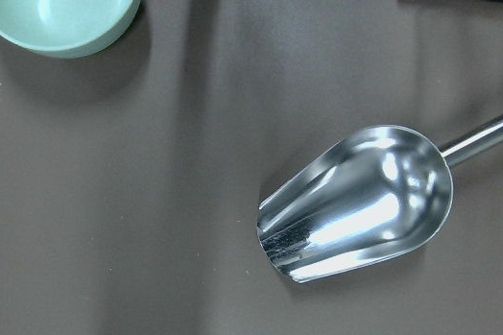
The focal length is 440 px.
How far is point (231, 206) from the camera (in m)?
0.371
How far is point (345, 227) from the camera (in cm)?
34.8
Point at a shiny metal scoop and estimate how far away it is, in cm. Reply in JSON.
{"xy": [371, 201], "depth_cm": 34.5}
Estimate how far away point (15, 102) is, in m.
0.385
